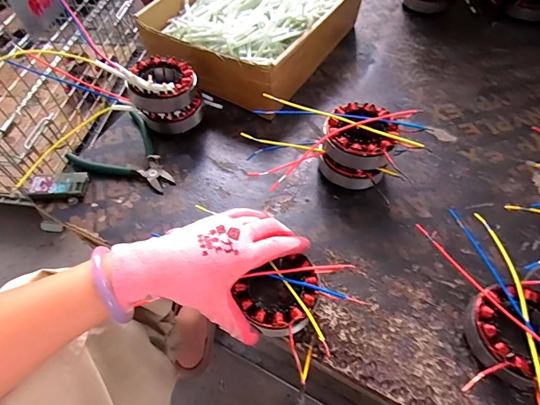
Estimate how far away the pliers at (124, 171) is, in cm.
47.3
